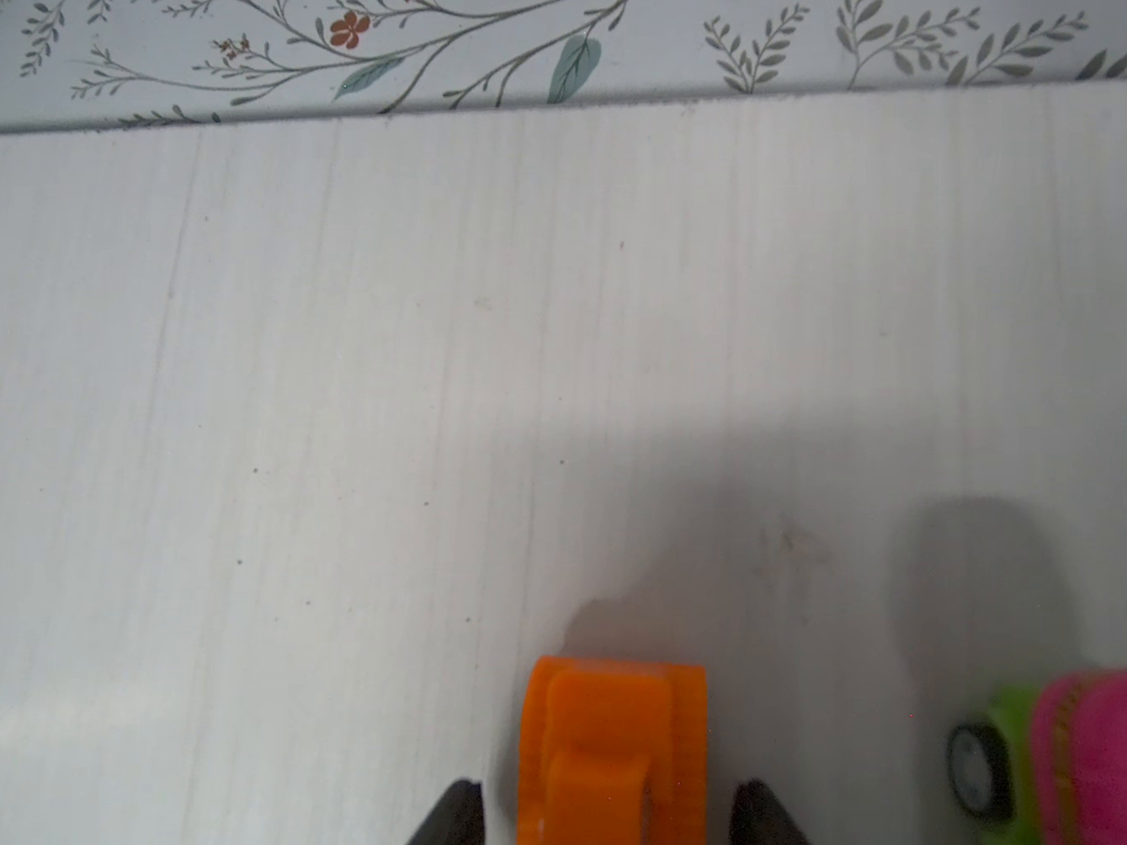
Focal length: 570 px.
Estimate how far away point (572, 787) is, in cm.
7.0
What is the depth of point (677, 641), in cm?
10.3
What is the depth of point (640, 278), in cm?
11.5
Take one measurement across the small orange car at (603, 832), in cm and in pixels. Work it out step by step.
Actual size ≈ 2.7 cm
Endpoints: (517, 830), (704, 836)
Apparent size = sqrt((704 - 517)^2 + (836 - 830)^2) = 187 px
